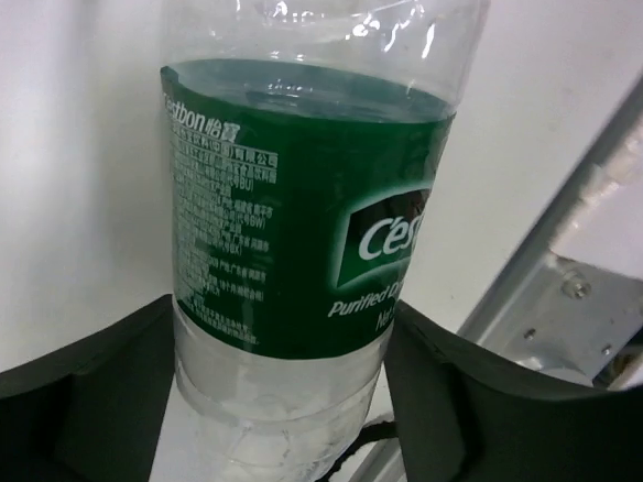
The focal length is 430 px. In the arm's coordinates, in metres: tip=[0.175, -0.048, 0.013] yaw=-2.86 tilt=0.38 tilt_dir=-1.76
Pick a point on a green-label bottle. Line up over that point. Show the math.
Green-label bottle: pixel (293, 229)
Where the gripper would land: (277, 305)
Error right in the image ~ -0.001 m
Error up in the image ~ 0.050 m
Image right, in the arm's axes = (cos(yaw), sin(yaw)) = (cos(-2.86), sin(-2.86)) = (-0.961, -0.278)
Image up, in the arm's axes = (-sin(yaw), cos(yaw)) = (0.278, -0.961)
Move = error right * image right + error up * image up = -0.001 * (-0.961, -0.278) + 0.050 * (0.278, -0.961) = (0.015, -0.048) m
Goal = tip + move = (0.175, -0.048) + (0.015, -0.048) = (0.190, -0.096) m
Length of the move = sqrt(0.015**2 + (-0.048)**2) = 0.050 m
Lined up before moving (within 0.02 m)? 0.050 >= 0.02, so no
